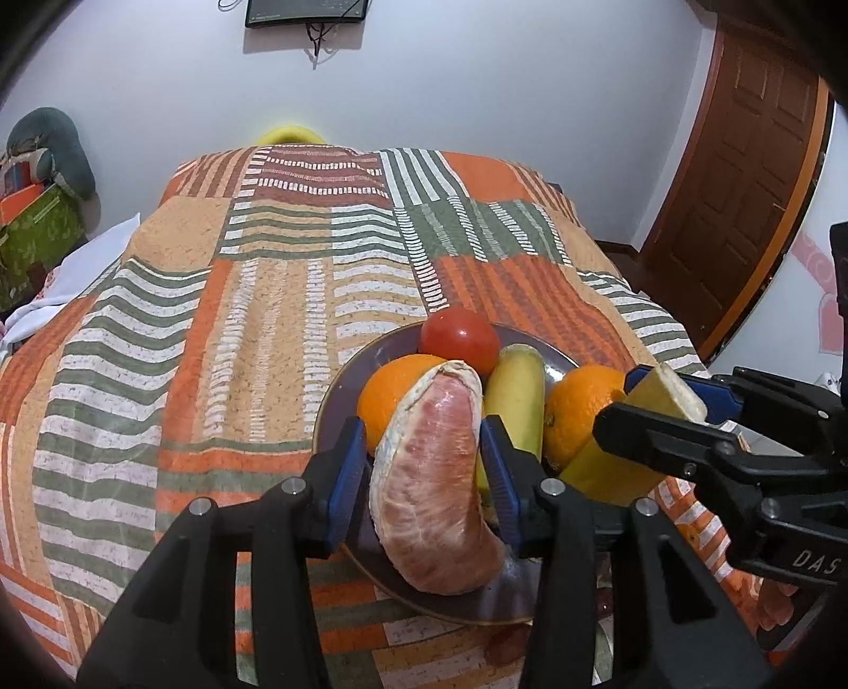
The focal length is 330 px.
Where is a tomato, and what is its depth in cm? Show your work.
Location: (455, 331)
Edges: (424, 323), (498, 352)
Size in pixels = √((498 − 424)² + (352 − 323)²) = 79 px
Actual size ≈ 4.7 cm
Depth = focal length × actual size ÷ size in pixels = 330 × 4.7 ÷ 79 = 19.6 cm
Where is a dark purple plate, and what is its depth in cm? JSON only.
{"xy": [508, 599], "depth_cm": 11.6}
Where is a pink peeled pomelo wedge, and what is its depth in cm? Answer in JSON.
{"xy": [434, 534], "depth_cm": 11.1}
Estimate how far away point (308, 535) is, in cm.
6.3
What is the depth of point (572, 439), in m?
0.15
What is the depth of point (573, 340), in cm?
26.8
